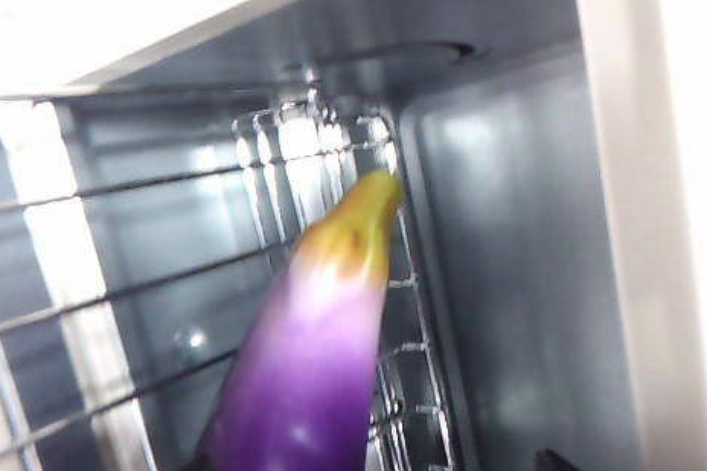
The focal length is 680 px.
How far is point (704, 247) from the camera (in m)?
0.081
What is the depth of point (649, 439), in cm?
9.5
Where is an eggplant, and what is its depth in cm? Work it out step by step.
Location: (282, 442)
Endpoints: (212, 418), (365, 434)
Apparent size = √((365 - 212)² + (434 - 418)²) = 154 px
Physical size ≈ 3.1 cm
Distance = focal length · physical size / apparent size = 680 · 3.1 / 154 = 13.7 cm
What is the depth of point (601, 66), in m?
0.081
